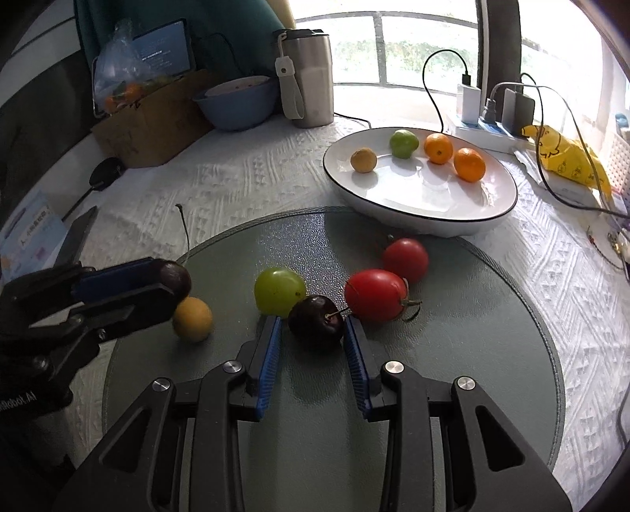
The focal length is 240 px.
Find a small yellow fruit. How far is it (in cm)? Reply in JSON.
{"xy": [192, 318], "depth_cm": 12.5}
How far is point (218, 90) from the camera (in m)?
0.356
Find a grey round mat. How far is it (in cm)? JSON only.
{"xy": [452, 354], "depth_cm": 10.8}
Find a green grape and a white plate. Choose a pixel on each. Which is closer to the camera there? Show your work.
Green grape: pixel (278, 290), depth ≈ 12.8 cm
White plate: pixel (421, 197), depth ≈ 18.8 cm
Depths: 12.8 < 18.8
Closer to the camera: green grape
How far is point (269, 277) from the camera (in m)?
0.131
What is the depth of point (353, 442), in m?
0.089
